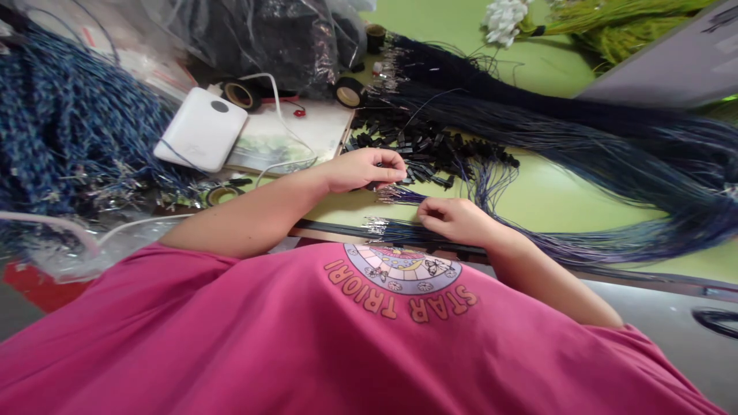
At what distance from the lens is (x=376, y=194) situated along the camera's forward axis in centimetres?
31.8

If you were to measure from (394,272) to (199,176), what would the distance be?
1.204ft

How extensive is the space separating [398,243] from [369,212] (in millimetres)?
84

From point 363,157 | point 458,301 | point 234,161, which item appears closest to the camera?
point 458,301

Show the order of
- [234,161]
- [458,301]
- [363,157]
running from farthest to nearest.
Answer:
[234,161] > [363,157] > [458,301]

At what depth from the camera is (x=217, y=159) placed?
0.906 feet

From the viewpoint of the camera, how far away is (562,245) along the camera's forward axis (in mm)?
309

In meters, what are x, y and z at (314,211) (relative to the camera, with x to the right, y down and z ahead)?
(-0.097, 0.006, 0.304)

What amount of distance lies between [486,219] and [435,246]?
11.1 cm

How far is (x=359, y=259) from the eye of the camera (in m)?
0.18

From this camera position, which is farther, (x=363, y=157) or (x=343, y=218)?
(x=343, y=218)

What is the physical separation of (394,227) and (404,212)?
40 mm

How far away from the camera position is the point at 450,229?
22.9 cm

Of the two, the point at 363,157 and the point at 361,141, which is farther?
the point at 361,141

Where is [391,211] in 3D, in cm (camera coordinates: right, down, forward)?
(3.3, 0.5, 31.2)

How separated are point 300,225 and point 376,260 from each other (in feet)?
0.56

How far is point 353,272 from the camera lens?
17.0 centimetres

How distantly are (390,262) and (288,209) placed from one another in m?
0.15

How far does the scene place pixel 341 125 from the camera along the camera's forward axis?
0.32 meters

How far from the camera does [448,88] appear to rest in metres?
0.35

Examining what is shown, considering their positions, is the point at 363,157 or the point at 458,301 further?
the point at 363,157

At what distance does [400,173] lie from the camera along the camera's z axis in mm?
234

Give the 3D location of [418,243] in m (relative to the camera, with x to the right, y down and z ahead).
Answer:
(0.076, 0.078, 0.302)
